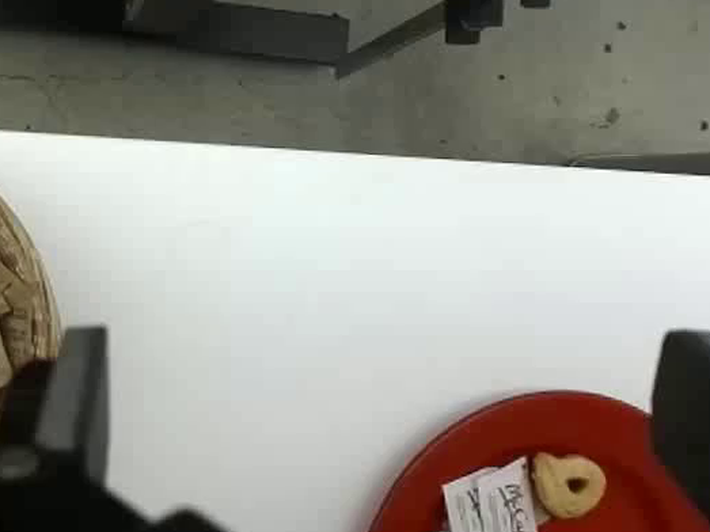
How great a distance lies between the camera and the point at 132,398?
588 mm

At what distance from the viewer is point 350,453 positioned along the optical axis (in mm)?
635

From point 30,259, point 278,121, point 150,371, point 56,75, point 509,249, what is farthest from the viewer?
point 278,121

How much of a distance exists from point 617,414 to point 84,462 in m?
0.590

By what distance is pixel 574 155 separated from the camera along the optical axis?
184.6cm

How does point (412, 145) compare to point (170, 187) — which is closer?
point (170, 187)

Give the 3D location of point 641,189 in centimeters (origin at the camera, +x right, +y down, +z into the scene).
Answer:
(18.3, -5.0, 69.3)

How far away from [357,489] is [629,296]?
22.0cm

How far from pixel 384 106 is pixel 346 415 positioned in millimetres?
1131

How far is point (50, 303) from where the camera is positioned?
1.622ft

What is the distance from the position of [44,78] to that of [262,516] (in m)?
1.054

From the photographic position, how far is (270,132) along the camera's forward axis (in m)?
1.615

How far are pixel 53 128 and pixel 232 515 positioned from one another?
102.2 centimetres

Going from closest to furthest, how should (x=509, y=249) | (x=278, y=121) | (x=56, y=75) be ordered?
(x=509, y=249), (x=56, y=75), (x=278, y=121)

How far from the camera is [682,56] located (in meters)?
1.923

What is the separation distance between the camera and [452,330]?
654mm

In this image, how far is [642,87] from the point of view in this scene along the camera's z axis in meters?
1.892

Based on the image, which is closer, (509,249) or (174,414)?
(174,414)

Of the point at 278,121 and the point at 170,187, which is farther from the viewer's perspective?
the point at 278,121

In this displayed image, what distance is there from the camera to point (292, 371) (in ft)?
2.036

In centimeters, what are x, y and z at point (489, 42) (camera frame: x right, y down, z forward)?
(22.4, -38.6, 178.0)

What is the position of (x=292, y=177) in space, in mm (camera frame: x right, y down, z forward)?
(-39, -55, 616)
